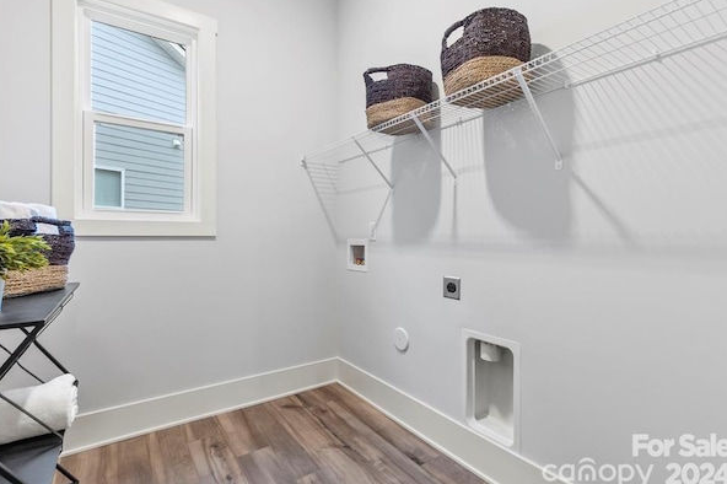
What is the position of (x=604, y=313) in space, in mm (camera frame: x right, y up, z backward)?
(778, -232, -1150)

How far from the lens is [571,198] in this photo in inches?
48.3

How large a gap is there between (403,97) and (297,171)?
95 cm

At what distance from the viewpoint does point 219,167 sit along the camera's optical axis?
2048 mm

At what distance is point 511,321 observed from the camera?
1.42 metres

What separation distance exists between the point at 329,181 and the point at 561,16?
5.11 ft

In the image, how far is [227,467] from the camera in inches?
61.9

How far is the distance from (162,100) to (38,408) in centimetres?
157

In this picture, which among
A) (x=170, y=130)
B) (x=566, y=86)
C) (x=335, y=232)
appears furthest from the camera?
(x=335, y=232)

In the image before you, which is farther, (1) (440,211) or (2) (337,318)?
(2) (337,318)

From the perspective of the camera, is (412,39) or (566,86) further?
(412,39)

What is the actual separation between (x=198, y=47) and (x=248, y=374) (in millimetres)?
1883

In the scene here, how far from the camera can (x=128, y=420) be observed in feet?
5.90

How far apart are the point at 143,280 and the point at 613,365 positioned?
2062 millimetres

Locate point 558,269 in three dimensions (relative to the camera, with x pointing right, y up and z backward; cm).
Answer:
(69, -10, -127)

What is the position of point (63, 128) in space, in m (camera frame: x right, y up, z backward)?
(-1.37, 0.52, -1.65)

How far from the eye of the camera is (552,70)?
49.6 inches

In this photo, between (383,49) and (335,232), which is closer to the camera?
(383,49)

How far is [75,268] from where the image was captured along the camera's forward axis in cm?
169

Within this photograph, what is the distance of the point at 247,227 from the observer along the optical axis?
2.15 metres

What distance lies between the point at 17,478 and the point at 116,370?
1116 mm

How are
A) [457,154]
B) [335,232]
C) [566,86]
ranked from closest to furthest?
[566,86] → [457,154] → [335,232]

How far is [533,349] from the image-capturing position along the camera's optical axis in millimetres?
1344
